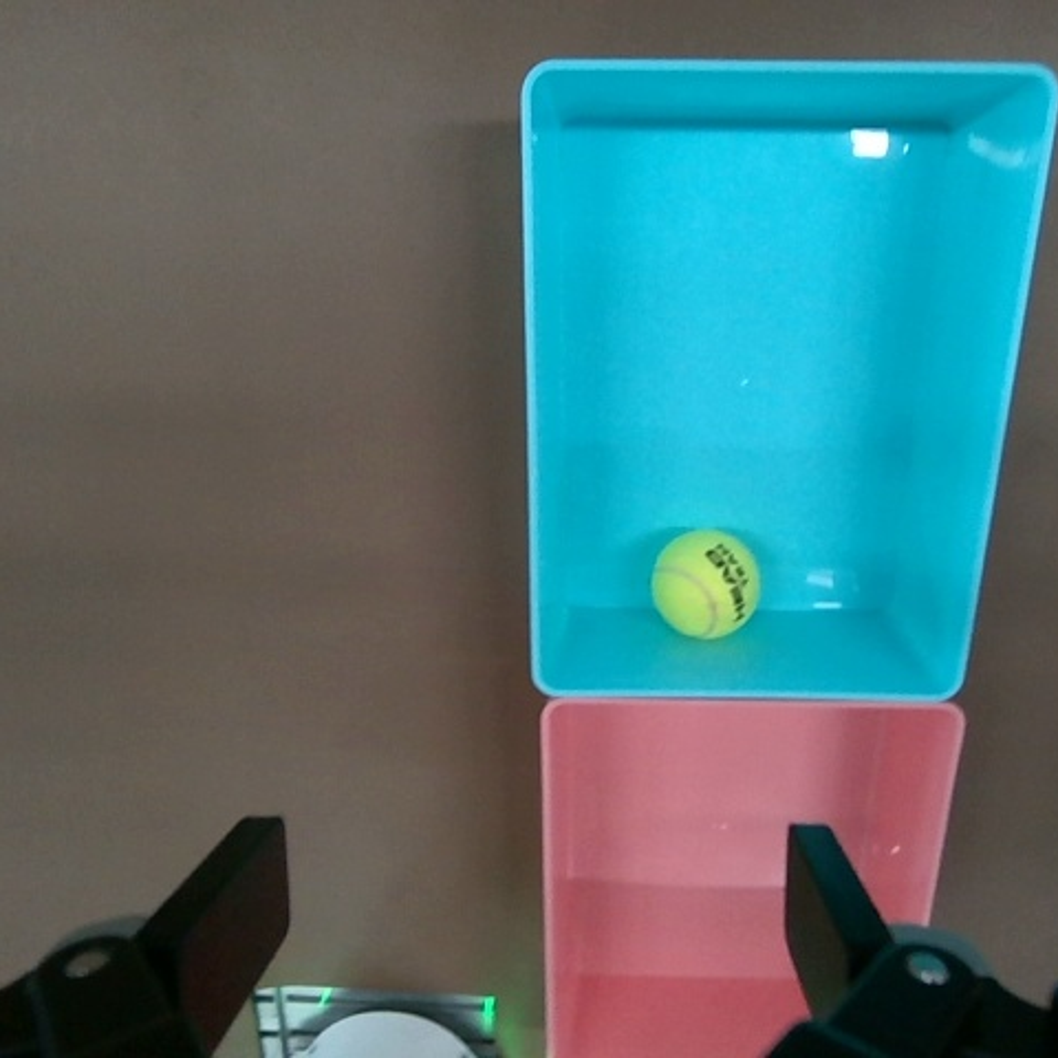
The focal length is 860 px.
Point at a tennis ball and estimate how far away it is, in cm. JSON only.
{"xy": [708, 583], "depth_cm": 50.5}
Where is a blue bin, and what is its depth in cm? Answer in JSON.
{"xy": [783, 137], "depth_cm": 47.7}
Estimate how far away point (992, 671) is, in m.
0.578
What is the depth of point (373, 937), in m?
0.664
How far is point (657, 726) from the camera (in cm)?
59.9
